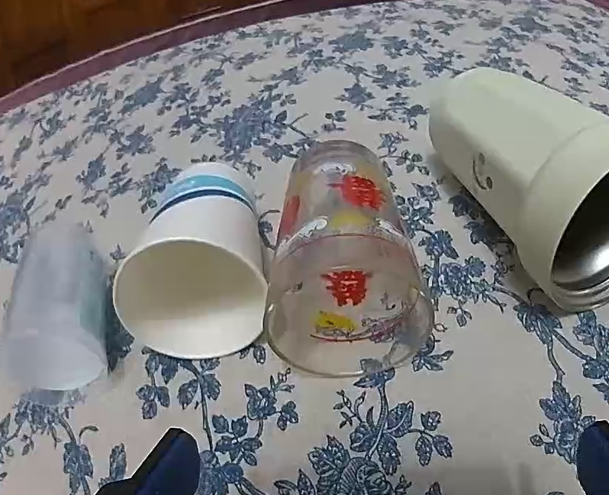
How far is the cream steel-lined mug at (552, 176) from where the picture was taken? 166 millimeters.
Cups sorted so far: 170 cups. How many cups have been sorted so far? A total of 170 cups have been sorted so far.
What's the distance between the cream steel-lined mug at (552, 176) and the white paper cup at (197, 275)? 150 millimeters.
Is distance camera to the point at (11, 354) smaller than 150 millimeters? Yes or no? No.
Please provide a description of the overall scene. Four drinking vessels lie on their sides on a table covered with a floral cloth. From left to right, they are a translucent cup, a white cup with blue bands, a clear glass with red and yellow decorations, and a cream container with a metallic interior. The dark tips of a gripper are visible at the lower edge of the view.
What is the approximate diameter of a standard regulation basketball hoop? A standard basketball hoop has an inner diameter of approximately 45 centimetres, or 18 inches.
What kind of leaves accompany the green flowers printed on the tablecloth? The printed flowers are blue, not green.
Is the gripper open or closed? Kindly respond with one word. Open
